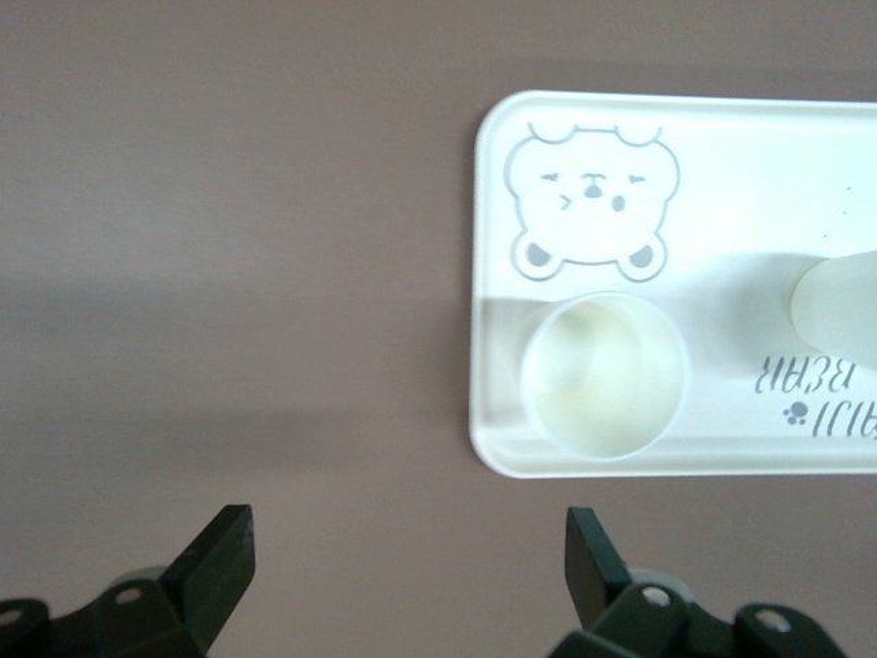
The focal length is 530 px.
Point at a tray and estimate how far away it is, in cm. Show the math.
Location: (740, 207)
Opposite edges: (673, 98), (673, 474)
Apparent span = 474 - 98 = 376 px
Real span ~ 22.3 cm
Depth = focal length * real span / apparent span = 530 * 22.3 / 376 = 31.4 cm
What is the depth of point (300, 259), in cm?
30.3
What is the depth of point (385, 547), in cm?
32.6
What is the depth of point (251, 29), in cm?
28.7
